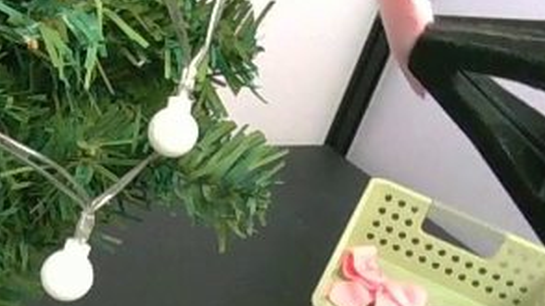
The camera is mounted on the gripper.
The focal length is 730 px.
If a sheet were pulled sideways across the picture so it covered the bulb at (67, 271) before the pink felt bow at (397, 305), which side would it come from, left or right?
Answer: left
Suppose the bulb and the pink felt bow switched positions. On which side of the bulb would the pink felt bow then be, right or left?
Answer: left
Would `dist(the bulb) > dist(the pink felt bow)` evaluate to true, with dist measured from the camera?
Answer: no
Sorting items by how far they are from the camera, farthest first, does the pink felt bow come after the bulb?
Answer: no
